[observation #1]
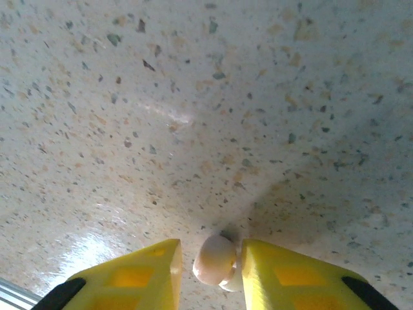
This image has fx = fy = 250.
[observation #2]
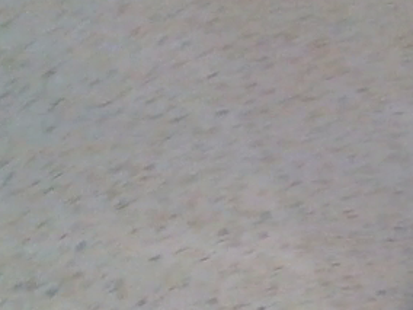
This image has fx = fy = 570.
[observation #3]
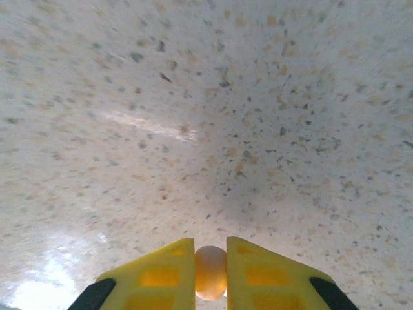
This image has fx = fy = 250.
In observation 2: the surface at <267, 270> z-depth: 297mm
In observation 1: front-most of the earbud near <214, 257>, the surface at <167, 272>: The surface at <167, 272>
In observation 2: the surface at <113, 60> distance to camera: 332mm
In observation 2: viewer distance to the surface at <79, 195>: 290mm
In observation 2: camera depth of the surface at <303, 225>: 316mm
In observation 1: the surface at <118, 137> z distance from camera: 90mm
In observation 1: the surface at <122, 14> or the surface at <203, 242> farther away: The surface at <203, 242>
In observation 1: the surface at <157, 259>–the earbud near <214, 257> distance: 25mm
